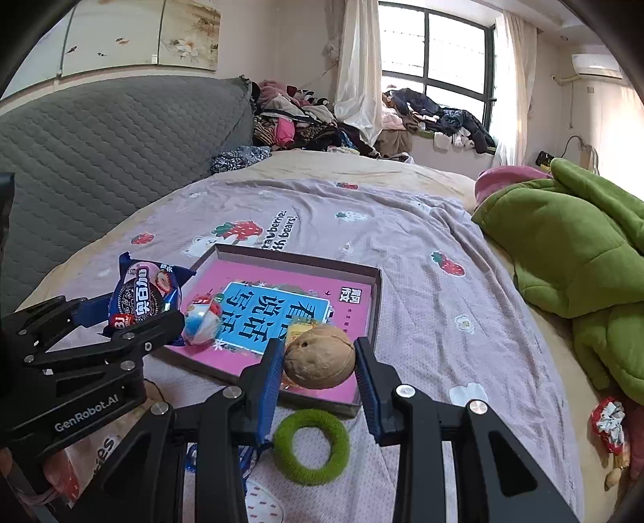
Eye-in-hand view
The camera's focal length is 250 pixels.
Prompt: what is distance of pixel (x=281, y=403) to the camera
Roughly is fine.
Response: 239mm.

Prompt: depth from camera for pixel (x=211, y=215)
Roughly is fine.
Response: 585mm.

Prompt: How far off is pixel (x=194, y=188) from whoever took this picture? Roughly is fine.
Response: 772mm.

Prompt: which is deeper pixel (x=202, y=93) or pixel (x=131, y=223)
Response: Pixel (x=202, y=93).

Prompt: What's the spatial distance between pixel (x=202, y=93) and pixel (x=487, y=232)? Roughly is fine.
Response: 1427mm.

